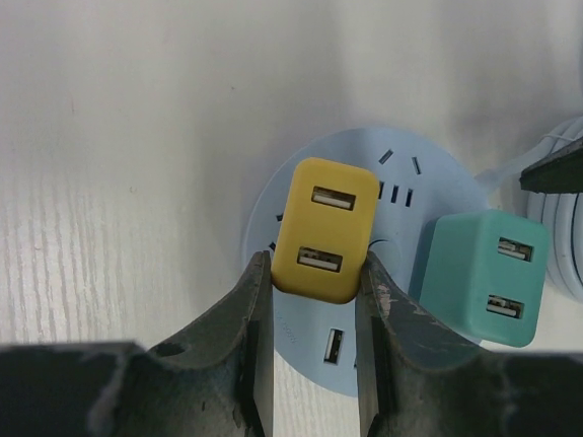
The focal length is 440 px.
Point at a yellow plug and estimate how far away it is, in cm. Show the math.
Position in the image: (332, 203)
Endpoints: (310, 297), (341, 163)
Size in the image = √((341 - 310)² + (297 - 163)²) = 138 px
True size ≈ 3.8 cm
Depth = focal length × true size / size in the image = 440 × 3.8 / 138 = 12.1 cm
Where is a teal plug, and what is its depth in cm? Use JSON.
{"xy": [484, 248], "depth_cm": 13.2}
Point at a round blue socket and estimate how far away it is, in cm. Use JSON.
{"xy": [430, 190], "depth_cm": 18.2}
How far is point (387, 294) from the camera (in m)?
0.103
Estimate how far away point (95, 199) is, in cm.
17.1
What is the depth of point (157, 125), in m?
0.179
